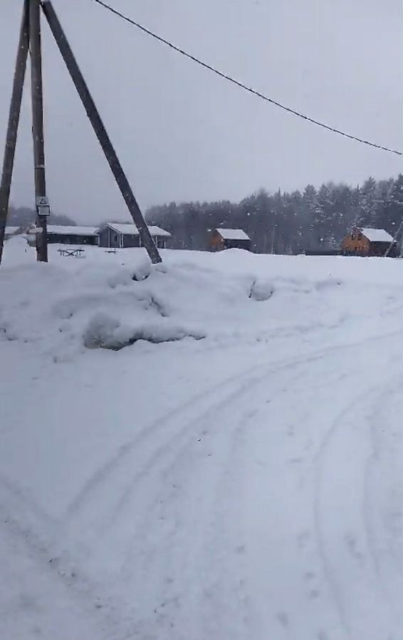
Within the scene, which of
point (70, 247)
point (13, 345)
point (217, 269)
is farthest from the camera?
point (70, 247)

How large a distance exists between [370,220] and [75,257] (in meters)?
52.8

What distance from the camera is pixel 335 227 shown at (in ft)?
202

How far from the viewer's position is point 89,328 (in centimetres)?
614

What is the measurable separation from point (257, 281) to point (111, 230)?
35.4 metres

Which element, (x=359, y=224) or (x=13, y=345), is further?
(x=359, y=224)

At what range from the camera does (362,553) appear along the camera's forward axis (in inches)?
115

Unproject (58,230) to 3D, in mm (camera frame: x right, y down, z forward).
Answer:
(-12776, -7957, 42406)

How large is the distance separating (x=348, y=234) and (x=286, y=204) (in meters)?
17.0

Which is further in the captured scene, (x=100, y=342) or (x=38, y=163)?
(x=38, y=163)

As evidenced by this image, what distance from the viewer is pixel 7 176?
7488 millimetres

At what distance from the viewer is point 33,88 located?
755 centimetres

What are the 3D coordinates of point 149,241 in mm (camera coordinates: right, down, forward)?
(-904, -1378, 8344)

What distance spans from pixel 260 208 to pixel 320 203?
831cm

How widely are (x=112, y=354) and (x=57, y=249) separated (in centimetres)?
1434

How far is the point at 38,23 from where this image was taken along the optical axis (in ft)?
24.4

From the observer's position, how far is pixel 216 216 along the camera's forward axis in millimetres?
57031

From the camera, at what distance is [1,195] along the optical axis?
7500 mm

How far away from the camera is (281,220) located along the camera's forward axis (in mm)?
61844

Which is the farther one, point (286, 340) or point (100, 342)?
point (286, 340)

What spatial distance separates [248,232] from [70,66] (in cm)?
5281

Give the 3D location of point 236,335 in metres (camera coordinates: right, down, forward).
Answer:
(0.53, 0.23, 7.12)

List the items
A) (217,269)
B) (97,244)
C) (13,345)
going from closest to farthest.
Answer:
(13,345), (217,269), (97,244)
